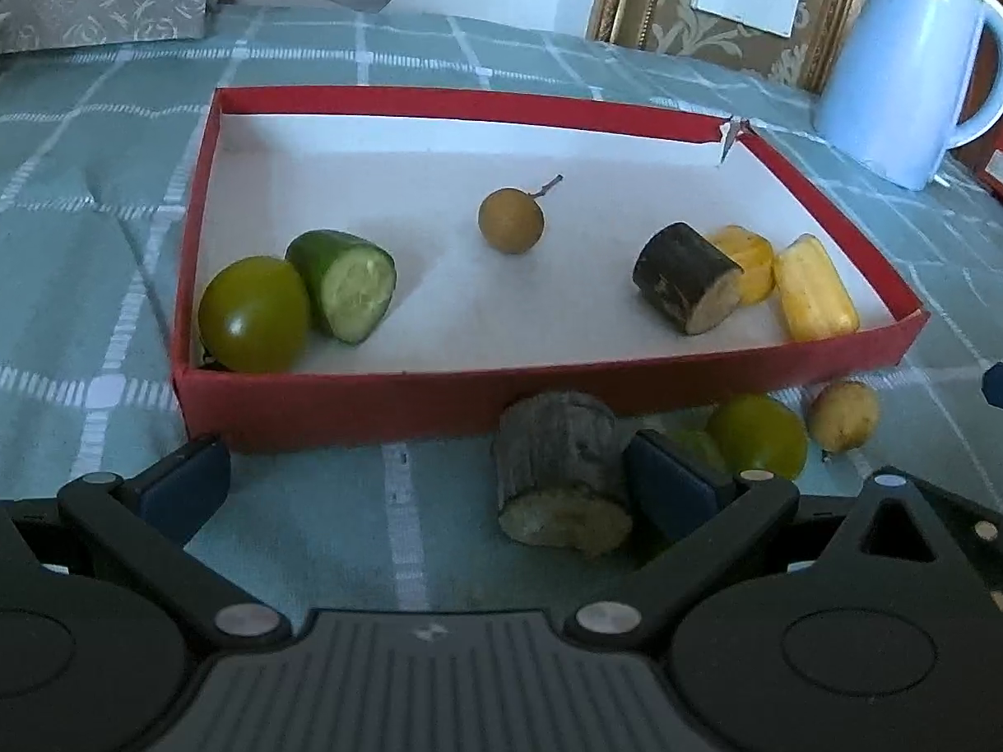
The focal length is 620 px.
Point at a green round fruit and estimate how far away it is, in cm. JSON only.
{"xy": [254, 309], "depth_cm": 16.8}
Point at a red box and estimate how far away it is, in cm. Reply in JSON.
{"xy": [263, 413], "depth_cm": 15.2}
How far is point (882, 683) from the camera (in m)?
0.039
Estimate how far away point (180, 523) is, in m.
0.110
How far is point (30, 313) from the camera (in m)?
0.189
